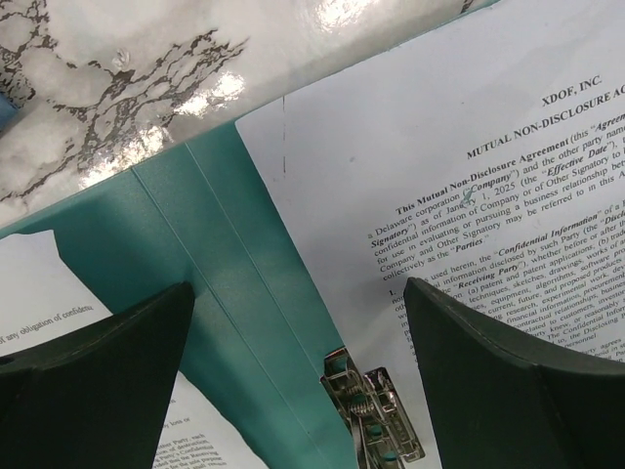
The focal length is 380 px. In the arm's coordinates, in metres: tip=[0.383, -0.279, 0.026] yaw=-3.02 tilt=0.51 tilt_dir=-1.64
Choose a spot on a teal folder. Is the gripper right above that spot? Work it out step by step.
Teal folder: pixel (189, 215)
Spot straight below the gripper: (297, 280)
Gap right in the image ≈ -0.039 m
Gap up in the image ≈ 0.029 m
Image right, in the arm's axes = (cos(yaw), sin(yaw)) = (cos(-3.02), sin(-3.02)) = (-0.993, -0.121)
Image up, in the arm's axes = (-sin(yaw), cos(yaw)) = (0.121, -0.993)
Move = gap right · image right + gap up · image up = -0.039 · (-0.993, -0.121) + 0.029 · (0.121, -0.993) = (0.042, -0.024) m
Target = tip + move = (0.383, -0.279) + (0.042, -0.024) = (0.425, -0.303) m
Length of the move = √(0.042² + (-0.024)²) = 0.048 m
Lined up (within 0.02 m)? 0.048 ≥ 0.02, so no
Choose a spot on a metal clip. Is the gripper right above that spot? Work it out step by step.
Metal clip: pixel (365, 400)
Spot straight below the gripper: (297, 280)
Gap right in the image ≈ 0.030 m
Gap up in the image ≈ -0.065 m
Image right, in the arm's axes = (cos(yaw), sin(yaw)) = (cos(-3.02), sin(-3.02)) = (-0.993, -0.121)
Image up, in the arm's axes = (-sin(yaw), cos(yaw)) = (0.121, -0.993)
Move = gap right · image right + gap up · image up = 0.030 · (-0.993, -0.121) + (-0.065) · (0.121, -0.993) = (-0.038, 0.061) m
Target = tip + move = (0.383, -0.279) + (-0.038, 0.061) = (0.345, -0.218) m
Length of the move = √((-0.038)² + 0.061²) = 0.072 m
Lined up (within 0.02 m)? 0.072 ≥ 0.02, so no
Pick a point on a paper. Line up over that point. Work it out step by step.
Paper: pixel (46, 303)
Spot straight below the gripper: (297, 280)
Gap right in the image ≈ -0.099 m
Gap up in the image ≈ -0.005 m
Image right, in the arm's axes = (cos(yaw), sin(yaw)) = (cos(-3.02), sin(-3.02)) = (-0.993, -0.121)
Image up, in the arm's axes = (-sin(yaw), cos(yaw)) = (0.121, -0.993)
Move = gap right · image right + gap up · image up = -0.099 · (-0.993, -0.121) + (-0.005) · (0.121, -0.993) = (0.098, 0.017) m
Target = tip + move = (0.383, -0.279) + (0.098, 0.017) = (0.481, -0.262) m
Length of the move = √(0.098² + 0.017²) = 0.099 m
Already lined up (within 0.02 m)? 0.099 ≥ 0.02, so no
